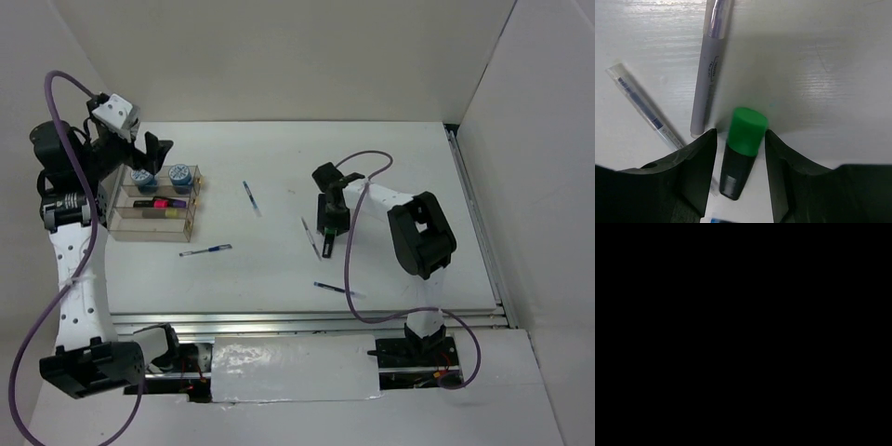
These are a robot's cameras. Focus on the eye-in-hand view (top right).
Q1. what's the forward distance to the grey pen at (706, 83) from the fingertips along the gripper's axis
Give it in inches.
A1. Estimated 0.4in.

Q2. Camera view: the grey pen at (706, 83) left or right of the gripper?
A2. Left, judging by the image.

